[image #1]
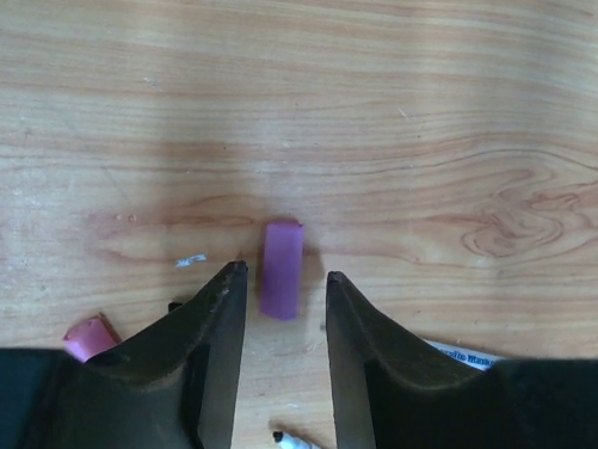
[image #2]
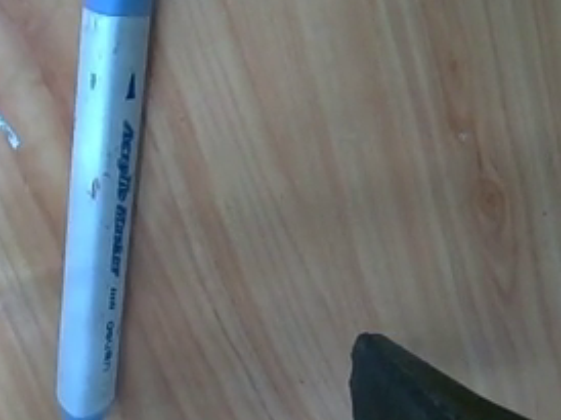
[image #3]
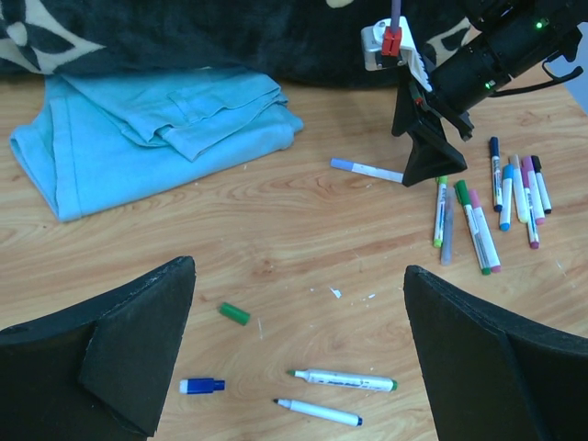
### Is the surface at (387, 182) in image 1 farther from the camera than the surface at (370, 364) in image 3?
no

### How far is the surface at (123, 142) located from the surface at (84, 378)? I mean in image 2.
53 millimeters

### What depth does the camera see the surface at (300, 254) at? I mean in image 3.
415 millimeters

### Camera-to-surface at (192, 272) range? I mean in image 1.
147 millimeters

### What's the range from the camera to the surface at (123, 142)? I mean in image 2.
152 millimeters

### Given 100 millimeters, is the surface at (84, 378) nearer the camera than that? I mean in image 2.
no

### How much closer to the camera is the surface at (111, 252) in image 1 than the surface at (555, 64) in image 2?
22 millimeters

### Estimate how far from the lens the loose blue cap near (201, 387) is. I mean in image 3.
320 millimeters

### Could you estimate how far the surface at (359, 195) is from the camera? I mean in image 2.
168 millimeters

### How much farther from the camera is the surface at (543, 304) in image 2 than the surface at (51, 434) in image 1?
143 millimeters

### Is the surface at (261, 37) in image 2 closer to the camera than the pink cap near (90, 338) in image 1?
no

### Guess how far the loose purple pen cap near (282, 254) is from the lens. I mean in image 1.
149 millimeters

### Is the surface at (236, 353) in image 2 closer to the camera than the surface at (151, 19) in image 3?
yes

